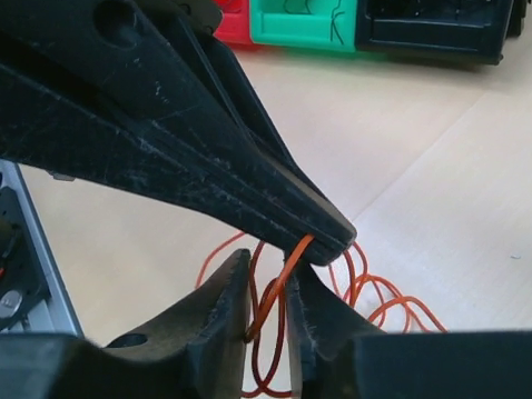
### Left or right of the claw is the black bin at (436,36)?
Right, judging by the image.

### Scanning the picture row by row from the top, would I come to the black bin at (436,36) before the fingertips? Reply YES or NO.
YES.

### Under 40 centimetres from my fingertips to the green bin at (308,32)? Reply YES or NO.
YES

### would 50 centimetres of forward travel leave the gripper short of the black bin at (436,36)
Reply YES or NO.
NO

